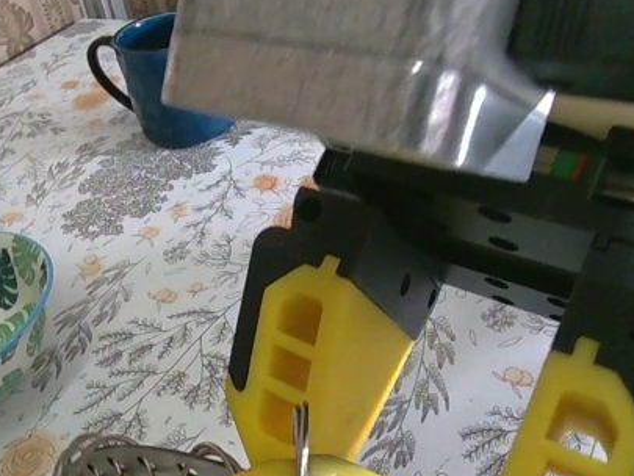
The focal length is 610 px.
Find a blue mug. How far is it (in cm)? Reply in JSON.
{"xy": [177, 135], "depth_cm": 49.5}
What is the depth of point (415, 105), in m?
0.061
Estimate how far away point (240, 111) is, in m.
0.073
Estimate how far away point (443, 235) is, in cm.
14.0
